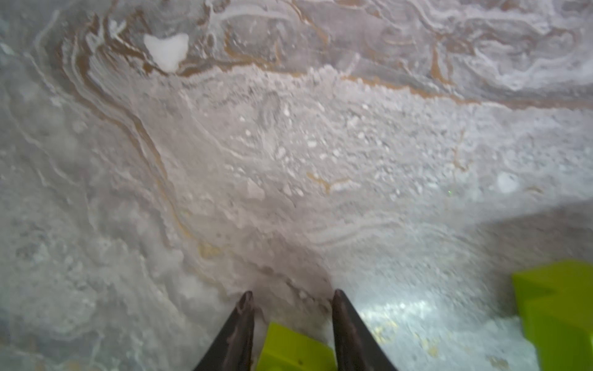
[request] Can you measure the spot at (x=540, y=215) to the spot at (x=59, y=231) (millimetres)?
[reply] 232 mm.
[request] Measure the spot at (x=207, y=162) to the spot at (x=63, y=58), straight line. Report lengths in millimetres.
[reply] 83 mm.
[request] How far is the spot at (x=123, y=162) from me, looking through this camera (millimetres)?
[reply] 98 mm.
[request] I'm wondering how far the spot at (x=123, y=162) is from the spot at (x=334, y=267). Report lengths in millimetres.
[reply] 110 mm.
[request] does the spot at (x=59, y=231) sit further than 53 mm away from the lens
True or false?
[reply] True.
[request] How far does the spot at (x=334, y=267) lie from the point of view of this shot (millimetres)?
[reply] 100 mm.
